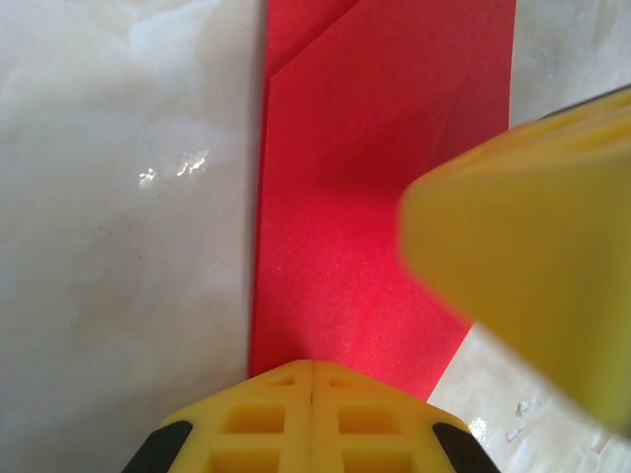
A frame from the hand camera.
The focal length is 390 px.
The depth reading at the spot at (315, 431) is 62 mm.
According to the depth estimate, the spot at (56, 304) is 66 mm from the camera.
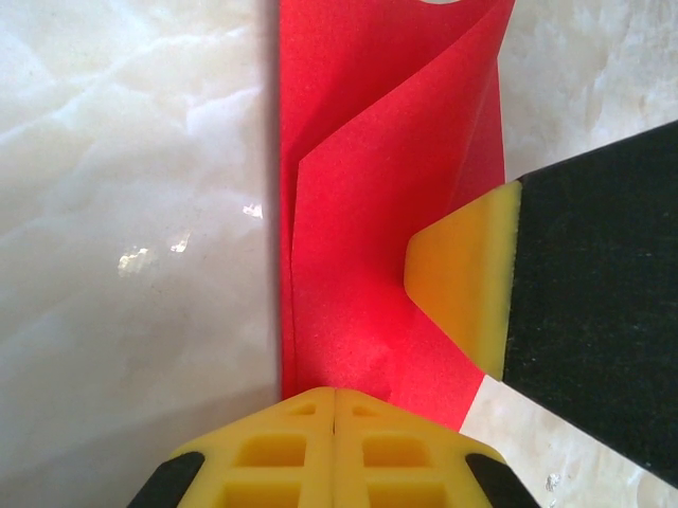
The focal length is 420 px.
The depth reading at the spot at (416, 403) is 116 mm.
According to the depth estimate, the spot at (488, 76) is 140 mm from the camera.
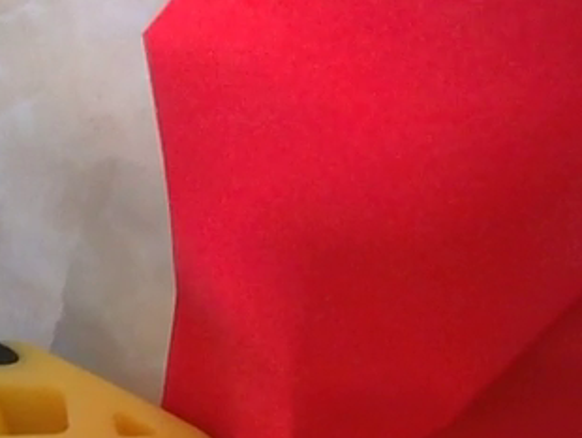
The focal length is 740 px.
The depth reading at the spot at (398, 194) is 79 mm.
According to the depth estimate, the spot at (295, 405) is 94 mm from the camera.
